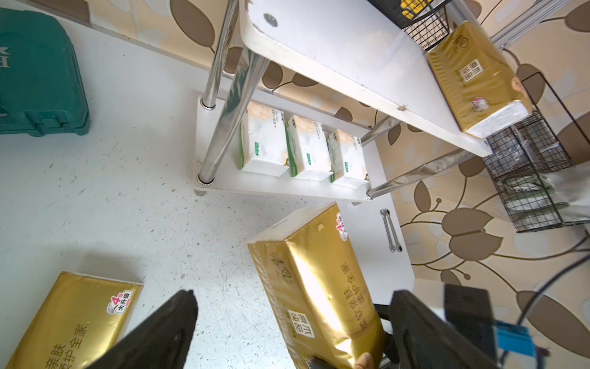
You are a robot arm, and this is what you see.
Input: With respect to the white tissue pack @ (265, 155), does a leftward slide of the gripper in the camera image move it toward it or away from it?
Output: toward it
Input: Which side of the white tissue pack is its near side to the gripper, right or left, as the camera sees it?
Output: right
